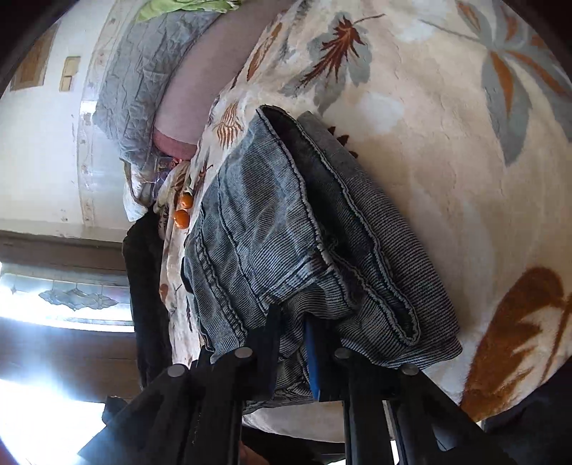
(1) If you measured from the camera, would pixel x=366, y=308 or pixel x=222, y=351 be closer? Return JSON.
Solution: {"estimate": "pixel x=366, y=308"}
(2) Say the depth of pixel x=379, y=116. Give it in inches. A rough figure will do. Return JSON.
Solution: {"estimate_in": 5}
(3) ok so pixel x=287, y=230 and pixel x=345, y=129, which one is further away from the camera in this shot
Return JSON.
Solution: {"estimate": "pixel x=345, y=129"}
